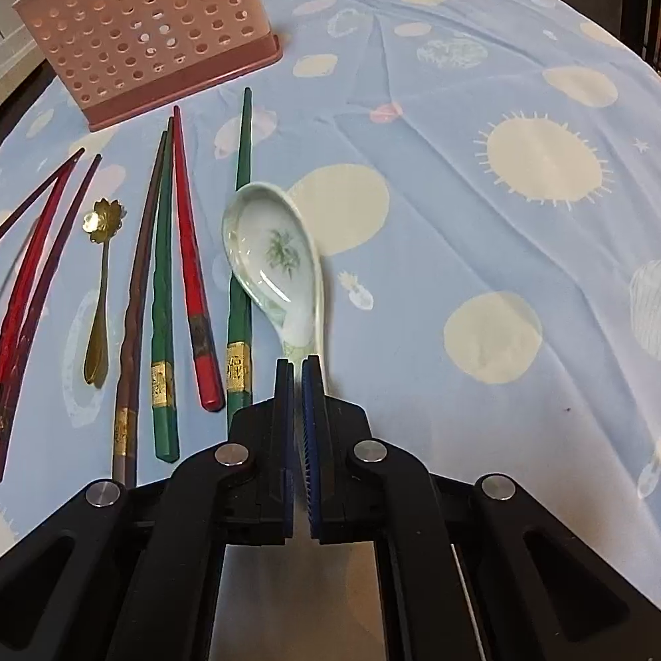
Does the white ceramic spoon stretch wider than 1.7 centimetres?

yep

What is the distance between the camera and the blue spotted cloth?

12.6 centimetres

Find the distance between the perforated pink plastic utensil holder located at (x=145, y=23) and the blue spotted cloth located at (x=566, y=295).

31.5 centimetres

